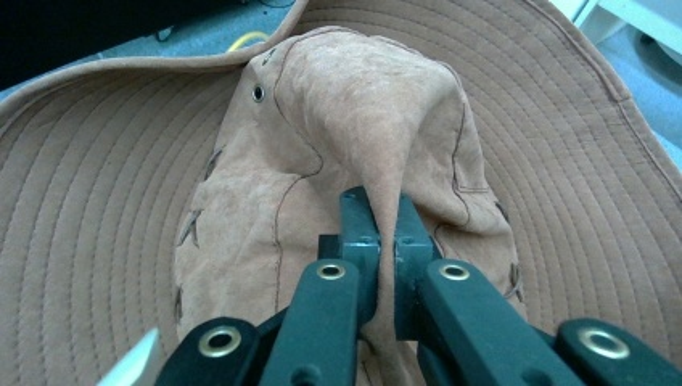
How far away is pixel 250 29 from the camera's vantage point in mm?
1455

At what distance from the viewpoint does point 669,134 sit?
4.664 ft

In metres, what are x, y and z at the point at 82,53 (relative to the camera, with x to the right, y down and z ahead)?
(-0.889, -0.479, 1.197)

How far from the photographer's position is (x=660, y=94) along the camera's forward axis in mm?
1530

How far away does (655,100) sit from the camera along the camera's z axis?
1.509 meters

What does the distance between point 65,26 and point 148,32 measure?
0.258 meters

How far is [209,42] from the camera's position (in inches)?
55.81

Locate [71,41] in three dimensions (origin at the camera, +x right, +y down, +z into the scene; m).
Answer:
(-0.887, -0.501, 1.145)

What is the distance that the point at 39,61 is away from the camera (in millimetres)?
1138

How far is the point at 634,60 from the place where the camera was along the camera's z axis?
5.329 ft

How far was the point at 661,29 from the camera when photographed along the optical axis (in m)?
1.132

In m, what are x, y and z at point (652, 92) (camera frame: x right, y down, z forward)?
(1.375, -0.442, 1.532)

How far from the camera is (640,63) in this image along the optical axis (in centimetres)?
161.8
